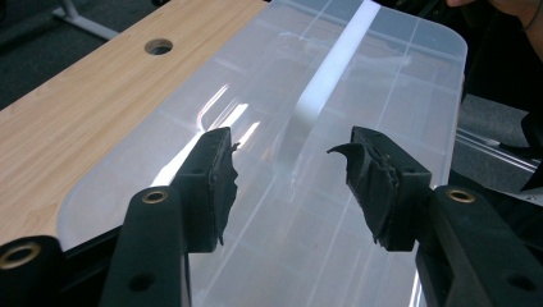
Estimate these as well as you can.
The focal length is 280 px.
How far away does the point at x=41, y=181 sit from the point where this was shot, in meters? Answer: 0.337 m
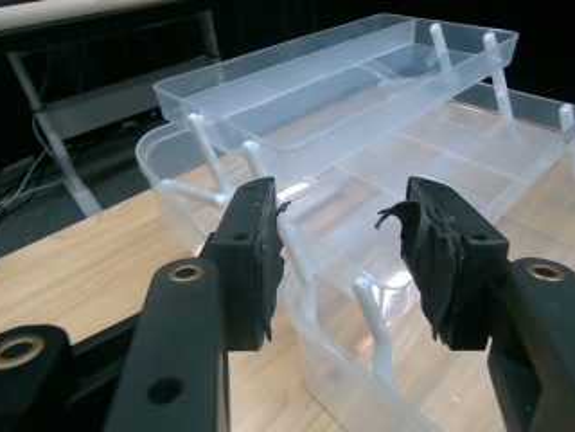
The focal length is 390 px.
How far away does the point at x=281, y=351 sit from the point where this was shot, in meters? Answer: 0.334 m
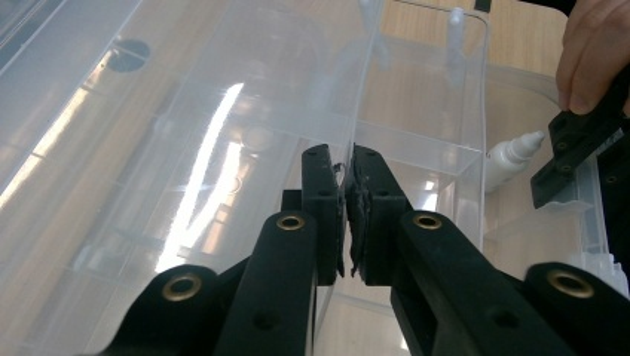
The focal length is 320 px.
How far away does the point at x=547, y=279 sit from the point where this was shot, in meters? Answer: 0.061 m
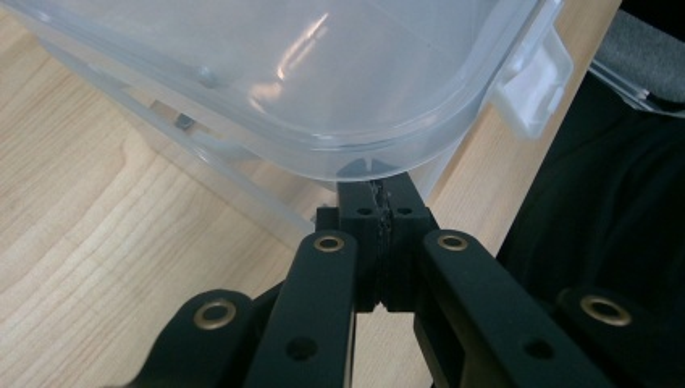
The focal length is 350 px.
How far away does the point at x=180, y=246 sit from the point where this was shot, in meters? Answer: 0.222 m
